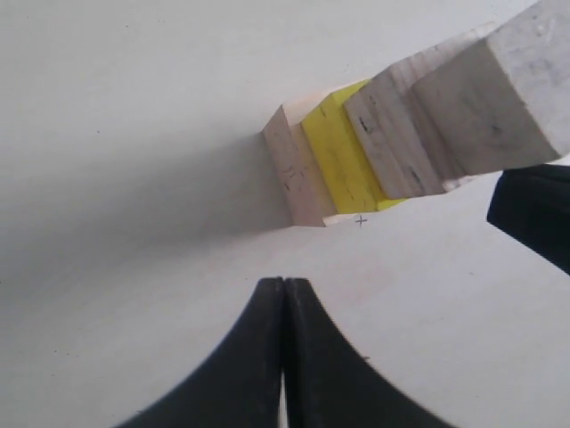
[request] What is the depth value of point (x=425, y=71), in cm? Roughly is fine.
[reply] 16 cm
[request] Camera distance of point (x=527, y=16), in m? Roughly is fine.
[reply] 0.12 m
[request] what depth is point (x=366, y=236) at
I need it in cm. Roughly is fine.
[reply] 35 cm
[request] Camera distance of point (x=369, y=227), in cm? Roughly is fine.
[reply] 35 cm
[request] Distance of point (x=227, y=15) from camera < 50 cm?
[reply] yes
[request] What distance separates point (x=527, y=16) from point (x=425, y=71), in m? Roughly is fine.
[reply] 0.04 m
